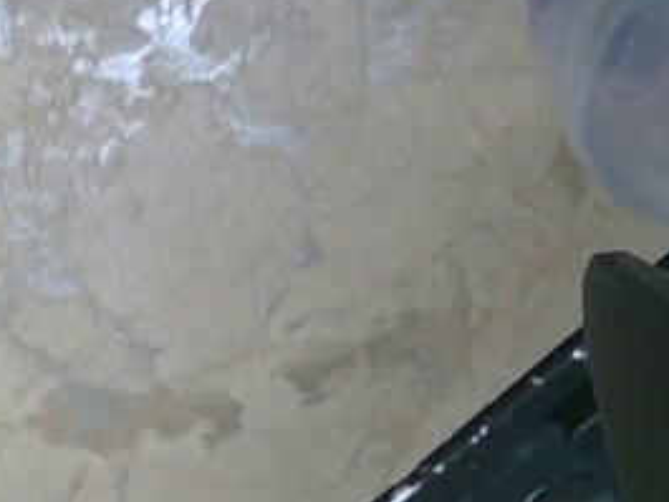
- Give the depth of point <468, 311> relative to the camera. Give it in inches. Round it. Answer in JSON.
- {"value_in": 10}
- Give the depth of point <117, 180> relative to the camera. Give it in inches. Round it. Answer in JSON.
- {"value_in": 8}
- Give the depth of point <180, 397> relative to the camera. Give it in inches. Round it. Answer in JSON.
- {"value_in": 10}
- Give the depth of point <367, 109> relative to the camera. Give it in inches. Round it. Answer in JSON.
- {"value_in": 8}
